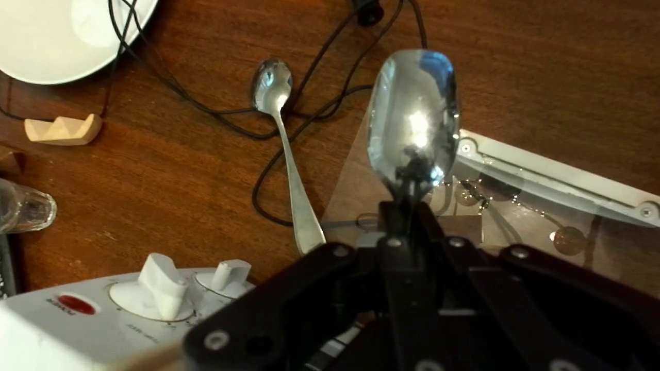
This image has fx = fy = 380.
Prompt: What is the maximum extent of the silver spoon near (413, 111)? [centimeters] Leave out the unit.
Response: 6.5

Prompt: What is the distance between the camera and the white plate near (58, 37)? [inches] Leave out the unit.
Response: 15.4

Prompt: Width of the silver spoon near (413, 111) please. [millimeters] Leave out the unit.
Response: 36

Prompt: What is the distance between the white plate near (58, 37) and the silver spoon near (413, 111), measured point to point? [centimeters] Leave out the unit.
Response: 41.5

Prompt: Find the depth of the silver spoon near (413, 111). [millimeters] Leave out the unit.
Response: 150

